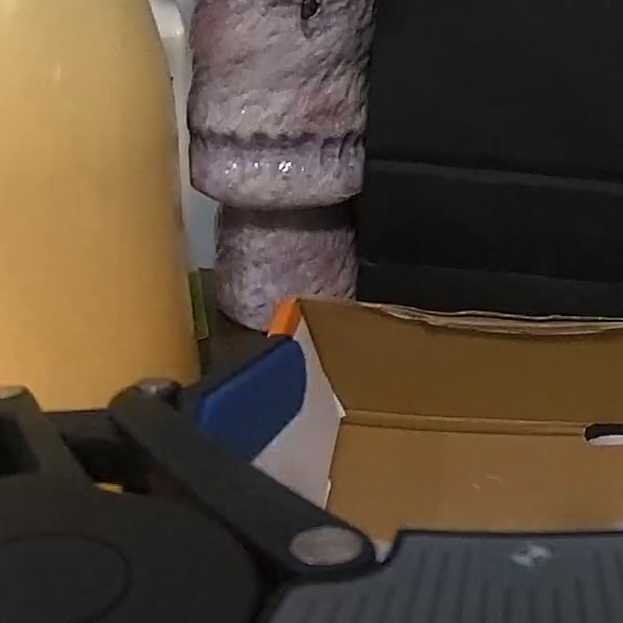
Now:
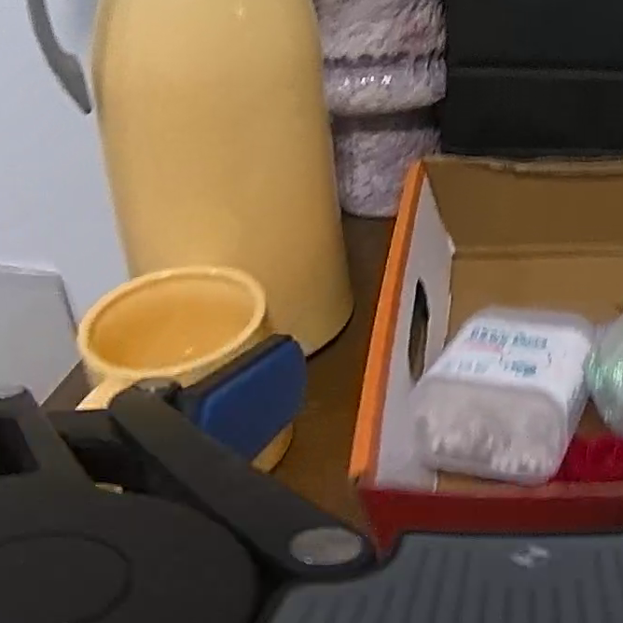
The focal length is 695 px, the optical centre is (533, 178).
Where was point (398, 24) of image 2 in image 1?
[304, 96]
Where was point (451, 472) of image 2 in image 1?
out of view
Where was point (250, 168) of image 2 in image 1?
[54, 295]
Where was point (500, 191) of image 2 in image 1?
[406, 347]
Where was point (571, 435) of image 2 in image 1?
out of view
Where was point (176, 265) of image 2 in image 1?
out of view
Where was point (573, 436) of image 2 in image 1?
out of view
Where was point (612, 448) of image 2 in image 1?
out of view
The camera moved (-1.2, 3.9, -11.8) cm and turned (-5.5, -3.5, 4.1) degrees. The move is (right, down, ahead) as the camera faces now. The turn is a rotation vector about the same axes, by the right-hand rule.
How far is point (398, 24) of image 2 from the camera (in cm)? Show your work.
In image 1: (304, 96)
Lens distortion: too large to triangulate
Depth ≈ 50.6 cm
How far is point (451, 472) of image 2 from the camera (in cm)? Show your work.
In image 1: out of view, so can't triangulate
Depth ≈ 27.1 cm
